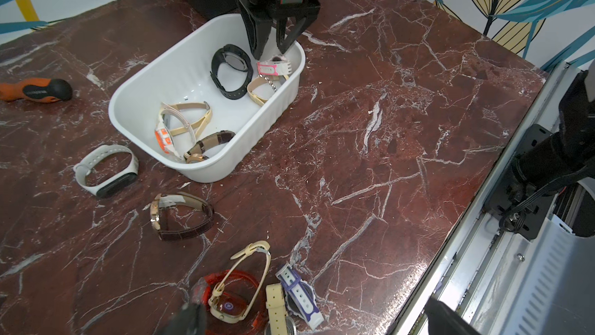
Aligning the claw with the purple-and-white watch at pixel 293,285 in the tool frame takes 0.021 m to the left and 0.105 m down.
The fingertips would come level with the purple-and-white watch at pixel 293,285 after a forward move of 0.100 m.
